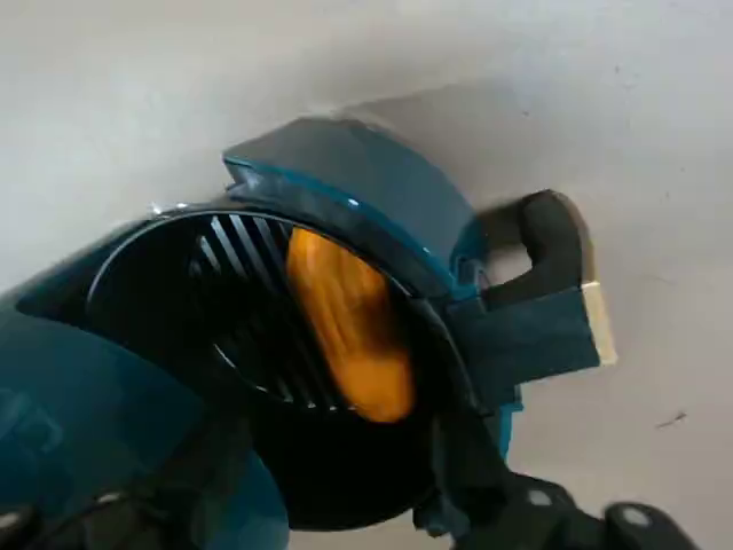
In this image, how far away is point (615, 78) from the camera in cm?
22.0

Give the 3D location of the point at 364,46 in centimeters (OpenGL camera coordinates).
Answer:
(-0.3, 12.6, -23.8)

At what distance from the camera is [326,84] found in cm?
25.1

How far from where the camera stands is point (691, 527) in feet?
1.149

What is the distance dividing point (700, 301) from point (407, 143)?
20.0 cm

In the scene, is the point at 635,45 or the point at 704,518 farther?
the point at 704,518

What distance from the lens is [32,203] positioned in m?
0.339

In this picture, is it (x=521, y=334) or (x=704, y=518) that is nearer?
(x=521, y=334)

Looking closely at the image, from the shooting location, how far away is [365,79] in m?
0.246

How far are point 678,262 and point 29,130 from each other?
17.05 inches

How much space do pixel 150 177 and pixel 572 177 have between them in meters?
0.272

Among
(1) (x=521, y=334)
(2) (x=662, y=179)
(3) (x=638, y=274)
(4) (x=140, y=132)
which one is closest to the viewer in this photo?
(1) (x=521, y=334)

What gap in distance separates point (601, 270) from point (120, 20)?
324 millimetres

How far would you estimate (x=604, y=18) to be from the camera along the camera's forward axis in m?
0.210

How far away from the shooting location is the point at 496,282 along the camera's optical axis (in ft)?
0.942

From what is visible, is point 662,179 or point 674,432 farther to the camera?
point 674,432

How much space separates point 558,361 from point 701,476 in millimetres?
266

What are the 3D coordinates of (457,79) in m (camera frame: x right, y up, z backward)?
(0.047, 0.107, -0.236)

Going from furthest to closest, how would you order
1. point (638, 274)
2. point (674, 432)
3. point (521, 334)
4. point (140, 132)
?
point (674, 432) > point (140, 132) > point (638, 274) > point (521, 334)

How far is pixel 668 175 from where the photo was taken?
9.29 inches

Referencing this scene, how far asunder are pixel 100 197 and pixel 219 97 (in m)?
0.129

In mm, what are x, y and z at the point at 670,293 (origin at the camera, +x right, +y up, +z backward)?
(182, -9, -266)

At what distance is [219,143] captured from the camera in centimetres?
28.2
